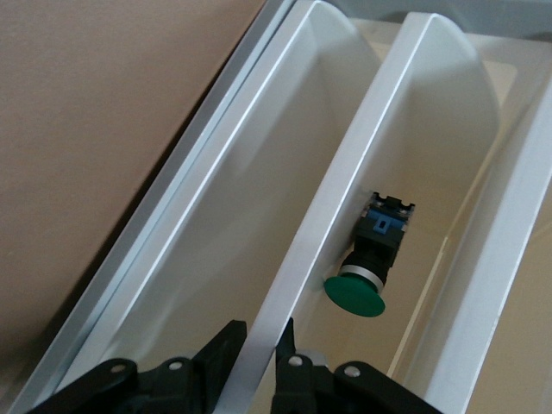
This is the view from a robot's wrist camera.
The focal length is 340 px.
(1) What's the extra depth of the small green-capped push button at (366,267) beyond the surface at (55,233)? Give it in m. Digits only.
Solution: 0.054
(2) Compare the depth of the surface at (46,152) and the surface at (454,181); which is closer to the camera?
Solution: surface at (46,152)
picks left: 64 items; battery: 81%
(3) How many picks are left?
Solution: There are 64 items left to pick.
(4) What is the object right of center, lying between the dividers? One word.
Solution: Button
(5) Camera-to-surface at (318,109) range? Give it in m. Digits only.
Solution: 0.245
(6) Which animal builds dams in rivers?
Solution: The beaver
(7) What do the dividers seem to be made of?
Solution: They seem to be made of white plastic.
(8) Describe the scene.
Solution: A robot gripper's black fingers reach over a white bin split into narrow compartments by upright dividers. One compartment holds a push button with a green cap and a black body. A plain brown surface lies to the left of the bin.
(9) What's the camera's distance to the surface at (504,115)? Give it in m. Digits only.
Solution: 0.192
